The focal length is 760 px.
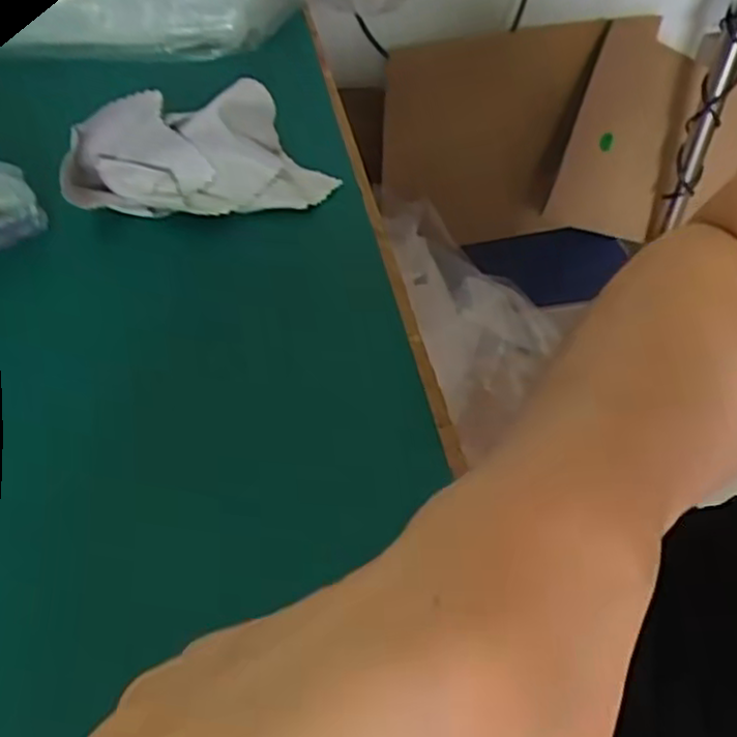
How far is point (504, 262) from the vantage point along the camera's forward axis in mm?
1399

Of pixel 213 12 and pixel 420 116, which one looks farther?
pixel 420 116

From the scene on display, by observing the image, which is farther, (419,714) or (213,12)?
(213,12)

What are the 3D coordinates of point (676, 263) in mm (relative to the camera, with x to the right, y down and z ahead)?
(99, -34, 243)

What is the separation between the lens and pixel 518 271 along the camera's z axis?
1.404 metres

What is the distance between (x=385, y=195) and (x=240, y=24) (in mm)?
802

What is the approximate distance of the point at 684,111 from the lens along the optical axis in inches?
55.85

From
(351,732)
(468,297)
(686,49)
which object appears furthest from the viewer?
(686,49)

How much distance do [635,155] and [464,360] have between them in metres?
0.607

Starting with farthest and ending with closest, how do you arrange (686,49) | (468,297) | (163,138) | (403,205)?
(686,49) → (403,205) → (468,297) → (163,138)

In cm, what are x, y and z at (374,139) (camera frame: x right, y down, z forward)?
(1.0, -39.2, 129.2)

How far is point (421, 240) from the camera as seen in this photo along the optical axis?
47.50 inches

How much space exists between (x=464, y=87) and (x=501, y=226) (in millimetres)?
272

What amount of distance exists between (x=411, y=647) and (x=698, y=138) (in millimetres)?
1358

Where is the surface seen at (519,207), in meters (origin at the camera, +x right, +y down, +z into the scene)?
(0.280, -0.300, 1.407)

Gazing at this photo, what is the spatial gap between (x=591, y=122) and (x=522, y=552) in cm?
130.0

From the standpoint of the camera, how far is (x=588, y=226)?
1446 millimetres

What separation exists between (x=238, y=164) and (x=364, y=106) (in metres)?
0.948

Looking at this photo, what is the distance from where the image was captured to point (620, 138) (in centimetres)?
135.4

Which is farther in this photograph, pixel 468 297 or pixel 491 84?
pixel 491 84

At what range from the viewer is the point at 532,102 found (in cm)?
135.7

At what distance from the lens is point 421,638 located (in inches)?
4.65

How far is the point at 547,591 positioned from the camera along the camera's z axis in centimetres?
12.7
